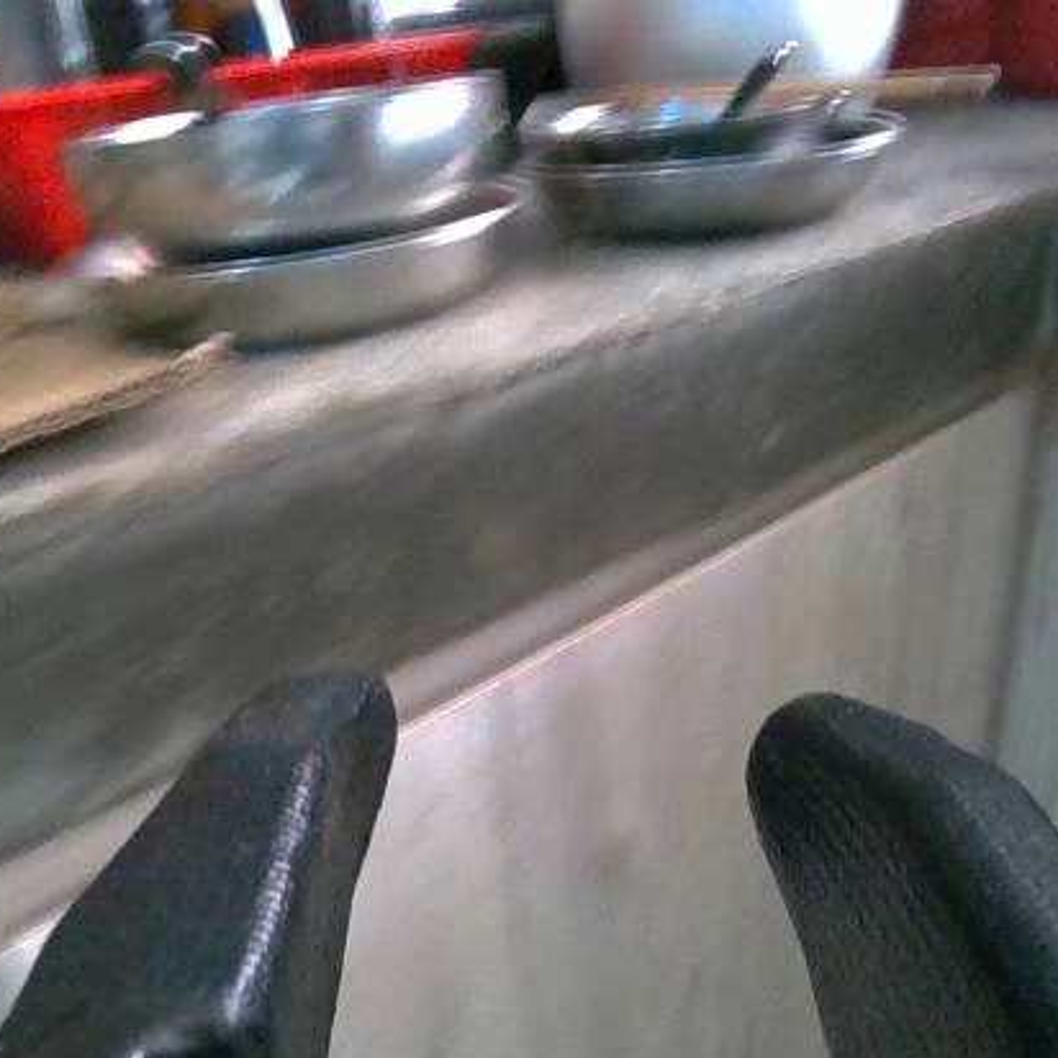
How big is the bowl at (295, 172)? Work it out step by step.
Actual size ≈ 13.9 cm
Opposite edges: (80, 202), (507, 144)
Size in pixels = √((507 - 80)² + (202 - 144)²) = 431 px
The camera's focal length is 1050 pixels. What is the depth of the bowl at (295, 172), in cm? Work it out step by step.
Distance = focal length · actual size / size in pixels = 1050 · 13.9 / 431 = 33.9 cm
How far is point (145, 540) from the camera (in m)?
0.237
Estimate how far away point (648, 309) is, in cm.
32.8
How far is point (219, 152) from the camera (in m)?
0.301
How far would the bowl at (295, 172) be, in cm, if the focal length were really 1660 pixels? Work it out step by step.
Distance = focal length · actual size / size in pixels = 1660 · 13.9 / 431 = 53.5 cm
